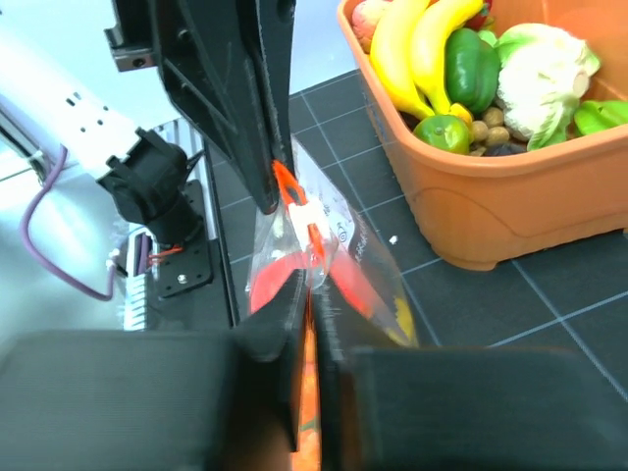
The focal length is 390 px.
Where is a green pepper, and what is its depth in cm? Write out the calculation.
Position in the image: (472, 63)
Edges: (472, 30), (472, 112)
Size in the image = 112 - 30 = 82 px
Actual size: about 8.7 cm
Depth = focal length * actual size / size in the image = 390 * 8.7 / 82 = 41.4 cm
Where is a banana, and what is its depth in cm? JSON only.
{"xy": [395, 26], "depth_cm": 38.8}
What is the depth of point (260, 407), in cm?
5.3
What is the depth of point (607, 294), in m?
0.345
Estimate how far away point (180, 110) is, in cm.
18.5
